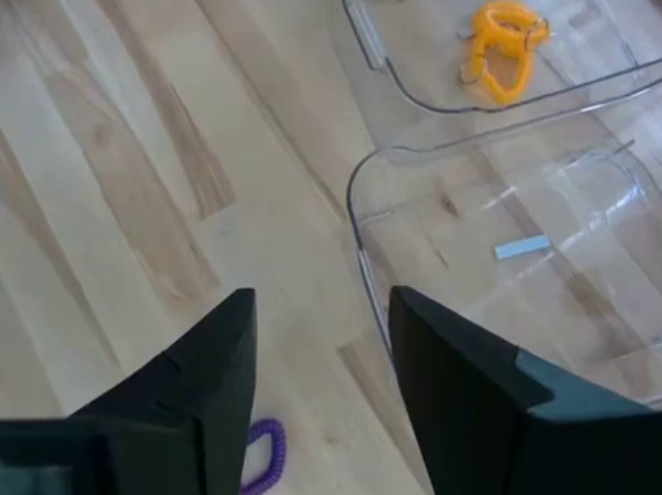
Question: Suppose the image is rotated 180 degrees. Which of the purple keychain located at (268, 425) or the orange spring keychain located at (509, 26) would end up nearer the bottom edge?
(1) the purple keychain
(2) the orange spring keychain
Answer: 2

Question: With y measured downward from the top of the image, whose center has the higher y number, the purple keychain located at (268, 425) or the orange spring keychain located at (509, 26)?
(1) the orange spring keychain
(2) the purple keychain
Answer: 2

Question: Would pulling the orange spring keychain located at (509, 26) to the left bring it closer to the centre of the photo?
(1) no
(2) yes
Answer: 2

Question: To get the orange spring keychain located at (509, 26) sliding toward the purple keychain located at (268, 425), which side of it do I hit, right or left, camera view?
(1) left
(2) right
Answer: 2

